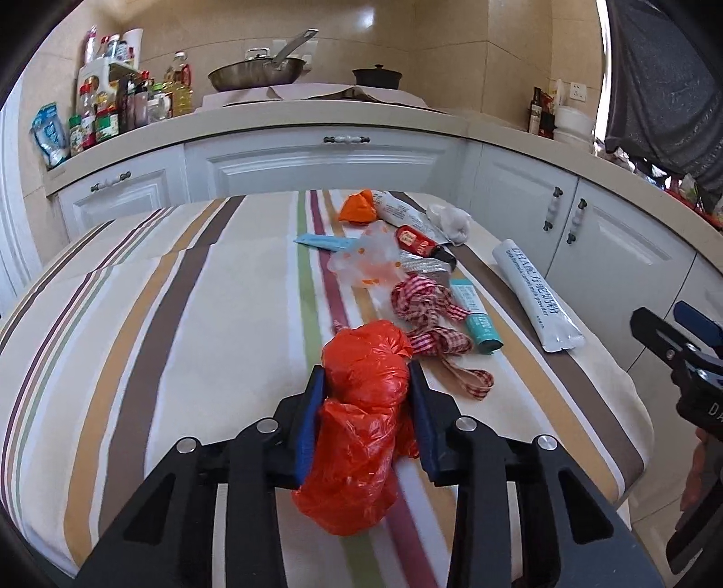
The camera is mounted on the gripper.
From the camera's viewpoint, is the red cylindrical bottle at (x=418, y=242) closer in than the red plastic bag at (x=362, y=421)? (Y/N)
N.
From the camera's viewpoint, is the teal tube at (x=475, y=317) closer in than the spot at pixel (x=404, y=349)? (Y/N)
N.
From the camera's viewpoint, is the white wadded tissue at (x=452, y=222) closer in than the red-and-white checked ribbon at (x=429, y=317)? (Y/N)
N.
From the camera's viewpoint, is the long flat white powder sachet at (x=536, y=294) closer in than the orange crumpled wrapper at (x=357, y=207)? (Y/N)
Y.
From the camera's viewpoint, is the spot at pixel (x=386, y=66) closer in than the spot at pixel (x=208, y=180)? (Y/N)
N.
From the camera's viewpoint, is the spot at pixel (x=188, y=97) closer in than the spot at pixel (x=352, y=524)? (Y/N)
N.
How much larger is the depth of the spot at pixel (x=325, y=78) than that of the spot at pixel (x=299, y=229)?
About 56.5 cm.
